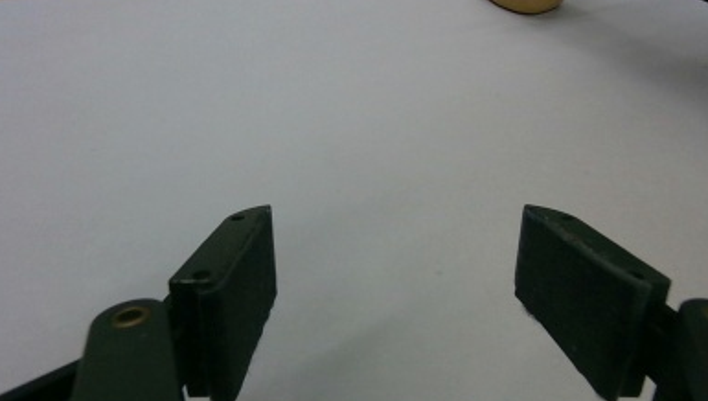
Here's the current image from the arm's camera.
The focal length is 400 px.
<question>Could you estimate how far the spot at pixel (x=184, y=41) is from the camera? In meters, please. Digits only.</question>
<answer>0.271</answer>
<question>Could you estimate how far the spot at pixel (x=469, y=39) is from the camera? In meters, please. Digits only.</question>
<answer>0.314</answer>
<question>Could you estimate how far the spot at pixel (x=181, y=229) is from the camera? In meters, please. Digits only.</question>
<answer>0.171</answer>
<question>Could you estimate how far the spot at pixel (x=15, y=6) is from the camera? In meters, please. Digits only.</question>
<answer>0.279</answer>
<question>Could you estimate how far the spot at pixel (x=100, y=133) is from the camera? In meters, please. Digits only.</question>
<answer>0.205</answer>
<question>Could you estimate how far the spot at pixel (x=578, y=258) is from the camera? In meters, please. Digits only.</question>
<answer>0.078</answer>
